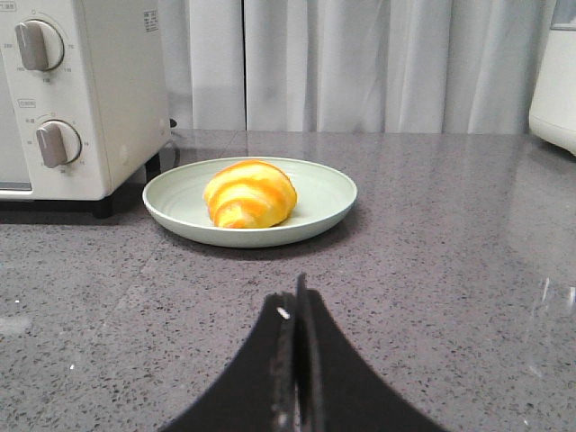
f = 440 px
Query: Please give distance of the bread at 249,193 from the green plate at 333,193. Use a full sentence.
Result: The 3D distance between the bread at 249,193 and the green plate at 333,193 comes to 11.2 cm.
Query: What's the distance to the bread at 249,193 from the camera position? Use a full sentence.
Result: The bread at 249,193 is at a depth of 36.8 cm.
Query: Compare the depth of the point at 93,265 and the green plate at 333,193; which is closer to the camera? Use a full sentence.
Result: From the camera's viewpoint, the closer of the point at 93,265 and the green plate at 333,193 is the point at 93,265.
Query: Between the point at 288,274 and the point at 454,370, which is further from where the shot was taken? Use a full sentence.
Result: Between the point at 288,274 and the point at 454,370, the one that lies farther from the camera is the point at 288,274.
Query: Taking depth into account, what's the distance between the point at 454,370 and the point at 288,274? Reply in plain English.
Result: Straight-line distance, the point at 454,370 to the point at 288,274: 13.0 cm.
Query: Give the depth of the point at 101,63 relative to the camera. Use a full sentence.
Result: In camera coordinates, the point at 101,63 has a depth of 36.5 cm.
